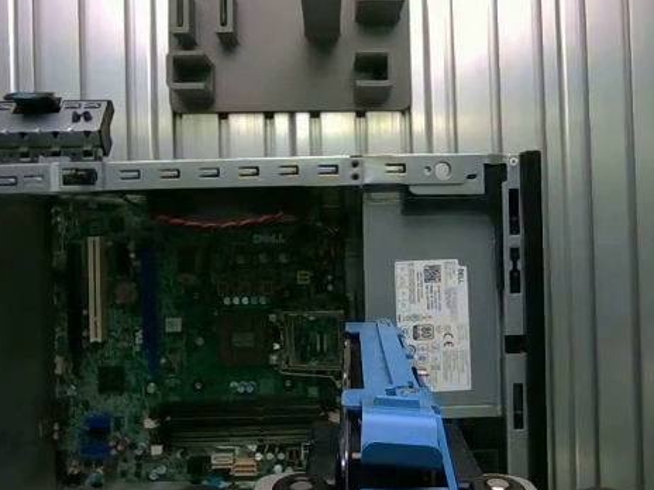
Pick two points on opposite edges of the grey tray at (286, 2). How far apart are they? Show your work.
Physical size ≈ 19.7 cm
Edge pixels: (169, 0), (406, 0)
Apparent size = 406 - 169 = 237 px
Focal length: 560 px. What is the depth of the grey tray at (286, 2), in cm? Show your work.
Distance = focal length × physical size / apparent size = 560 × 19.7 / 237 = 46.5 cm
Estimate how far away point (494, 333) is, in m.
0.33
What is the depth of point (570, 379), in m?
0.49
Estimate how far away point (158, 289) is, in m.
0.46
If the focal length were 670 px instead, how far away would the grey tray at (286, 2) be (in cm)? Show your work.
Distance = focal length × physical size / apparent size = 670 × 19.7 / 237 = 55.7 cm
